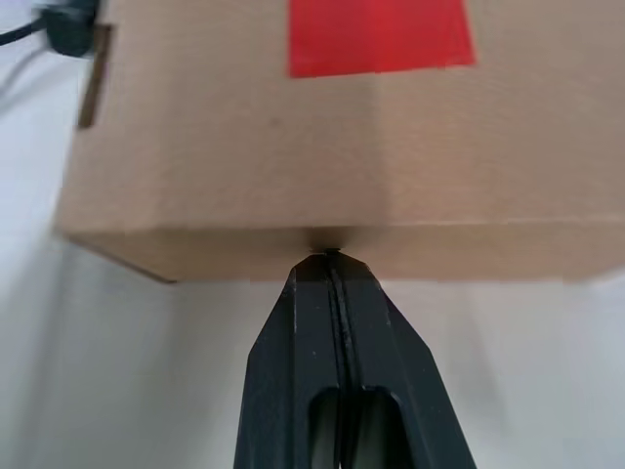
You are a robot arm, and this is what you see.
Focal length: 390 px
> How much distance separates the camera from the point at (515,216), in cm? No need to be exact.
8cm
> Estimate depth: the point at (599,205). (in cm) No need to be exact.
8cm
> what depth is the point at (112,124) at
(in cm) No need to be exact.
9cm
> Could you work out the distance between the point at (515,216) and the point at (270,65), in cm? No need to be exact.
6cm
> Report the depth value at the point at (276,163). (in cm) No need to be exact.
8cm
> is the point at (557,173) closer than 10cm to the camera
yes
